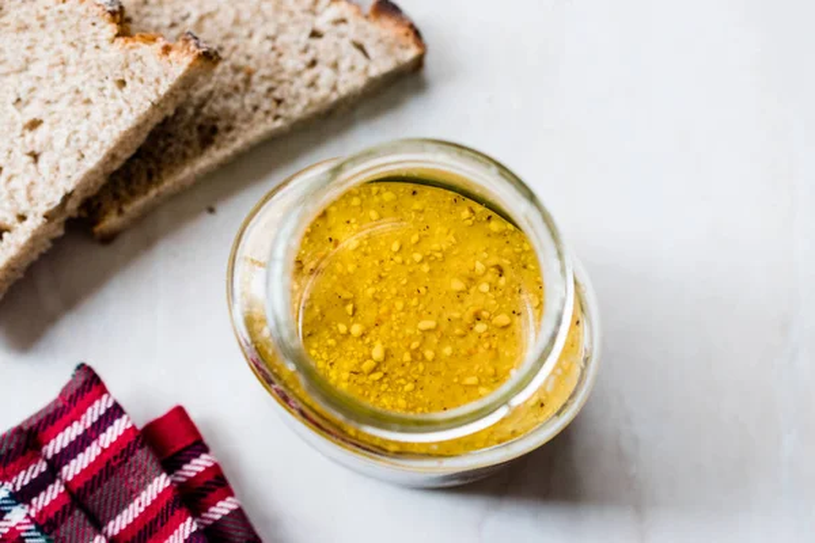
The true width of the glass jar at [391, 431] is 85 mm.
The z-distance from the camera to the glass jar at [391, 431] is 292 mm.
